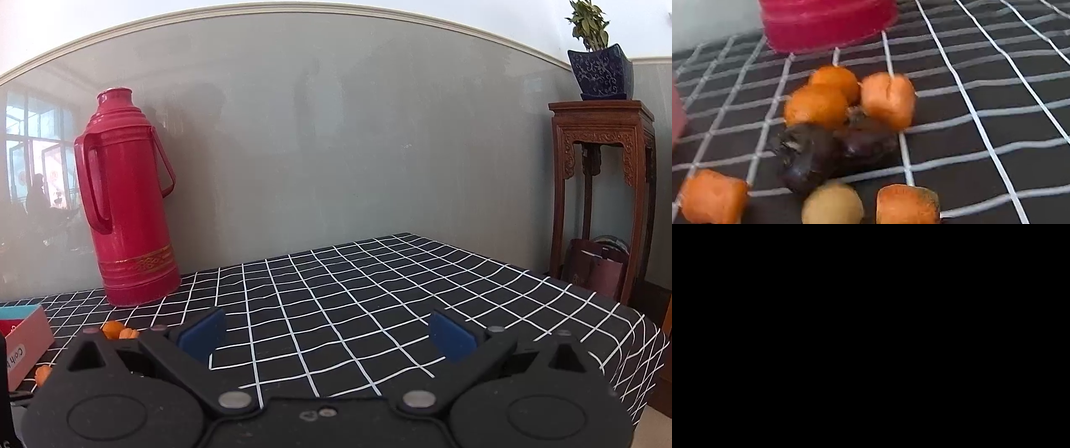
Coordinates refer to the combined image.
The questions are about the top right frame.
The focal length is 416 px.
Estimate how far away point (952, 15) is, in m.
0.43
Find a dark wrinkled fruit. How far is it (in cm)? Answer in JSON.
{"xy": [825, 156], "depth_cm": 20.1}
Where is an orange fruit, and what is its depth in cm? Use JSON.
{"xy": [816, 106], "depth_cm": 23.6}
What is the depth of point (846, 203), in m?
0.17
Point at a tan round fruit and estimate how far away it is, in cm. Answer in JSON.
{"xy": [832, 212], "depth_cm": 16.7}
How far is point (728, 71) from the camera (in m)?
0.38
